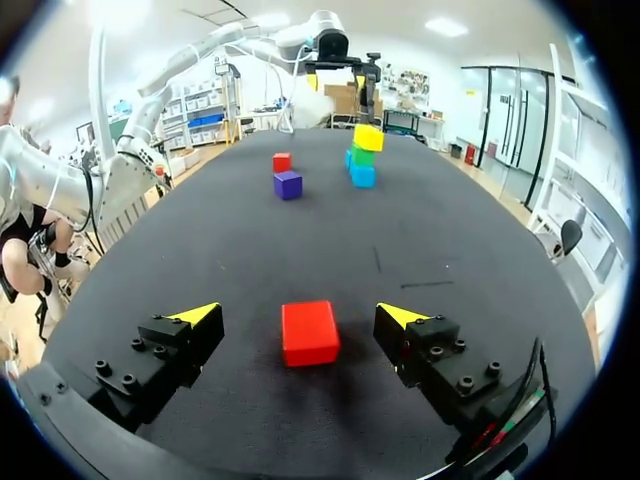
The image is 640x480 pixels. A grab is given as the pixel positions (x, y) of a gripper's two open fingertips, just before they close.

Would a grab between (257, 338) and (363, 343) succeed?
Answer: Yes

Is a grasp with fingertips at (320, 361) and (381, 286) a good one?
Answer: No

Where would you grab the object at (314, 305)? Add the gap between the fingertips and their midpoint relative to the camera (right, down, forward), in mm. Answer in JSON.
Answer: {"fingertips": [[268, 343], [350, 338]], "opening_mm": 52, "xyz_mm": [2, 69, 119]}

